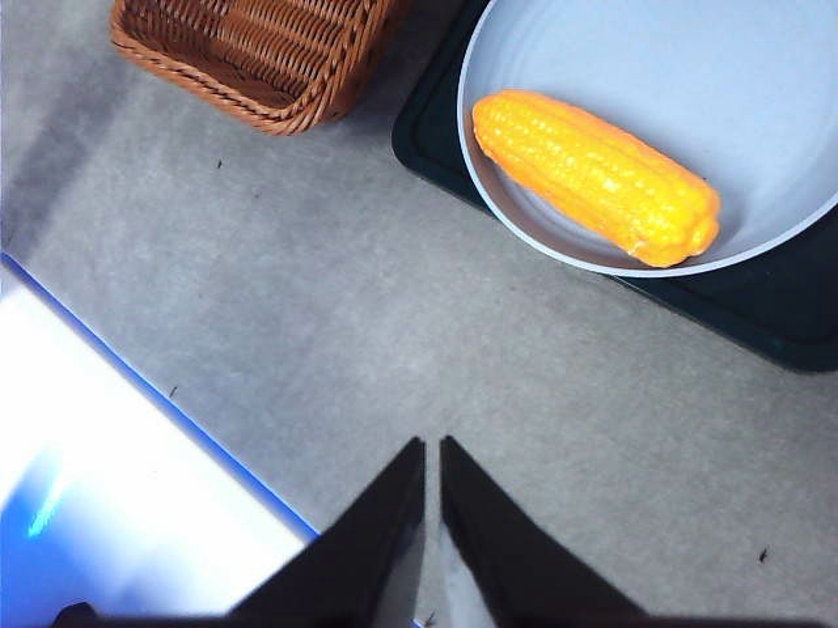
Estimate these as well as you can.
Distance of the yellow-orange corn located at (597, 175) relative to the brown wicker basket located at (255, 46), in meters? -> 0.273 m
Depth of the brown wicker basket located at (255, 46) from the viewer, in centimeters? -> 41.1 cm
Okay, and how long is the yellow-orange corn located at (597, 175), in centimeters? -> 13.4 cm
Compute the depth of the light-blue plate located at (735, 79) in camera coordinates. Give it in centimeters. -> 29.1 cm
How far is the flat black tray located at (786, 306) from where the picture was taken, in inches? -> 10.5 in
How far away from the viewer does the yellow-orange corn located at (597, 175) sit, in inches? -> 10.5 in
